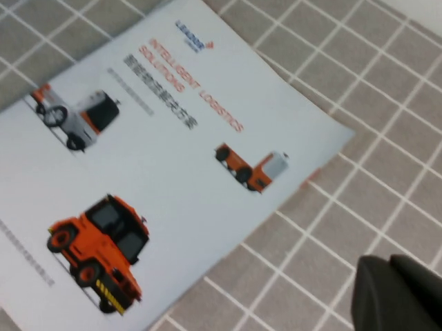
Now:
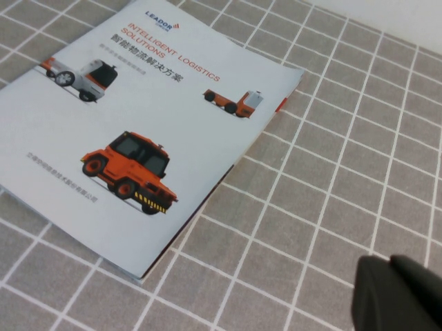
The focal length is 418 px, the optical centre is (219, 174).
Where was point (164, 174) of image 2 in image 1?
[137, 260]
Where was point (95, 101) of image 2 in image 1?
[83, 150]
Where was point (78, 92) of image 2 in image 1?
[66, 137]
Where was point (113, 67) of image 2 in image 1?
[116, 103]
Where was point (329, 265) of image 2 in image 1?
out of view
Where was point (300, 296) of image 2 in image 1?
out of view
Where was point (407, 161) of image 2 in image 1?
out of view
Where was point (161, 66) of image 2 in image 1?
[176, 105]
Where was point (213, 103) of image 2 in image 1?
[224, 164]
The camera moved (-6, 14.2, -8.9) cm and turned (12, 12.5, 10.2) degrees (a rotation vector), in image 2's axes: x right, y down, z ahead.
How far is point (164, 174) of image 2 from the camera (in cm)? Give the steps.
In image 1: (137, 260)
Lens distortion: small
Corrected for the turn = (137, 260) rotated by (-12, -12.5, -10.2) degrees = (54, 391)
Disparity in y = 391 - 174 = 217 px
Pixels from centre = 391 - 174 = 217 px
Depth = (focal length · move down - pixels from centre · move ahead) / disparity = (418 · 14.2 - 217 · (-8.9)) / 217 = (5935.6 - (-1931.3)) / 217 = 7866.9 / 217 = 36.3 cm
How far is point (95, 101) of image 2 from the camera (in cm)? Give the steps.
In image 1: (83, 150)
Lens distortion: small
Corrected for the turn = (83, 150) rotated by (-12, -12.5, -10.2) degrees = (-25, 277)
Disparity in y = 277 - 101 = 176 px
Pixels from centre = 277 - 174 = 103 px
Depth = (focal length · move down - pixels from centre · move ahead) / disparity = (418 · 14.2 - 103 · (-8.9)) / 176 = (5935.6 - (-916.7)) / 176 = 6852.3 / 176 = 38.9 cm
